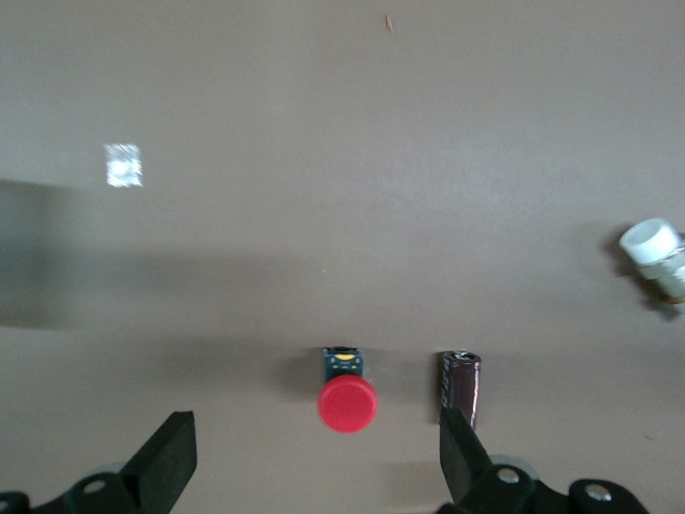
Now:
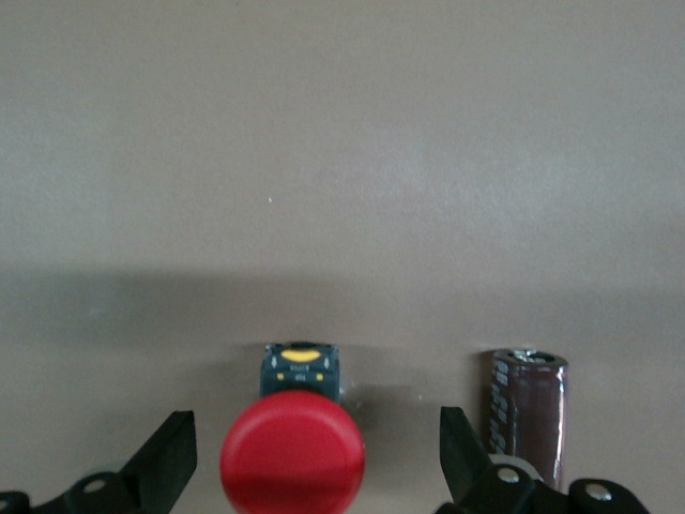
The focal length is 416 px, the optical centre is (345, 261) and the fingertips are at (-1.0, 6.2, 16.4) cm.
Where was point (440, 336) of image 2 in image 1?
[415, 344]
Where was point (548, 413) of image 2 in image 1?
[469, 387]
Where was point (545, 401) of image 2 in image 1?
[468, 380]
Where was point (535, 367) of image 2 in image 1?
[463, 362]
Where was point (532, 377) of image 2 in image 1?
[462, 367]
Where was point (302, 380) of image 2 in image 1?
[345, 368]
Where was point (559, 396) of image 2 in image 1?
[475, 378]
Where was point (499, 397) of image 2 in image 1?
[445, 377]
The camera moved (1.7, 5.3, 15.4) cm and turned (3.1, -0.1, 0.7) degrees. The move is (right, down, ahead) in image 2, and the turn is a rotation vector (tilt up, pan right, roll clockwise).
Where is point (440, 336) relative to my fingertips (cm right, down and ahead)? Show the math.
Match in image 1: (415, 344)
Lens distortion: small
Without the rotation = (415, 344) rotated by (-3.1, 0.1, -0.7) degrees = (418, 367)
Shift in y = 367 - 336 = 31 px
Pixels from centre = 367 - 261 = 106 px
Depth = (focal length · move down - pixels from centre · move ahead) / shift = (416 · 5.3 - 106 · 15.4) / 31 = (2204.8 - 1632.4) / 31 = 572.4 / 31 = 18.5 cm
Right of the camera = (x - centre x) · depth / focal length = (440 - 345) · 18.5 / 416 = 4.2 cm
Down from the camera = (y - centre y) · depth / focal length = (336 - 261) · 18.5 / 416 = 3.3 cm
Offset = (right, down, depth) - fingertips = (4.2, 3.3, 18.5) - (-1.0, 6.2, 16.4) = (5.2, -2.9, 2.1) cm
Is that point where the fingertips would close? no
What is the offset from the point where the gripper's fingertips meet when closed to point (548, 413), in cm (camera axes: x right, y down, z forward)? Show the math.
Match in image 1: (469, 387)
Lens distortion: small
Without the rotation = (469, 387) rotated by (-3.1, 0.1, -0.7) degrees = (474, 411)
Shift in x = 474 - 548 = -74 px
Pixels from centre = 474 - 345 = 129 px
Depth = (focal length · move right - pixels from centre · move ahead) / shift = (416 · 1.7 - 129 · 15.4) / (-74) = (707.2 - 1986.6) / (-74) = -1279.4 / (-74) = 17.3 cm
Right of the camera = (x - centre x) · depth / focal length = (548 - 345) · 17.3 / 416 = 8.4 cm
Down from the camera = (y - centre y) · depth / focal length = (413 - 261) · 17.3 / 416 = 6.3 cm
Offset = (right, down, depth) - fingertips = (8.4, 6.3, 17.3) - (-1.0, 6.2, 16.4) = (9.4, 0.1, 0.9) cm
Is that point where the fingertips would close? no
